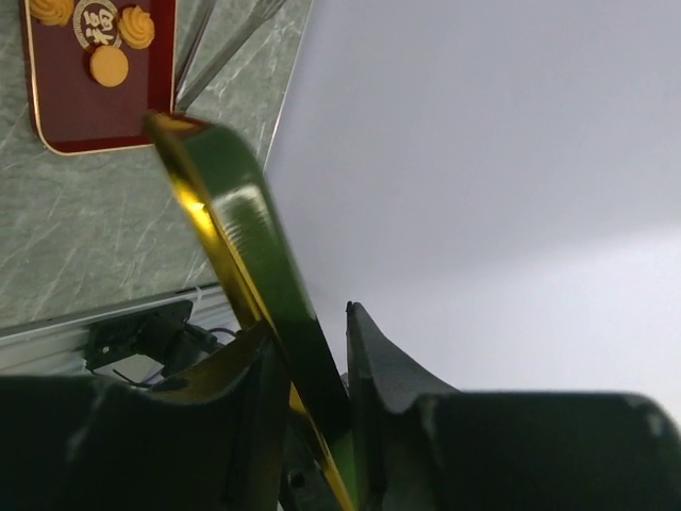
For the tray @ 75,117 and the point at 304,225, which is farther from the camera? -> The point at 304,225
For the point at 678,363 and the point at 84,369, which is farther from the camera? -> The point at 678,363
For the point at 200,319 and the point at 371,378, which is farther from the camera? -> The point at 200,319
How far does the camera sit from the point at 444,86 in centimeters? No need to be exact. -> 75 cm
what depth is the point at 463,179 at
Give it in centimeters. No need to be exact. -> 75 cm
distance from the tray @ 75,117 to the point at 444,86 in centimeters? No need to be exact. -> 59 cm
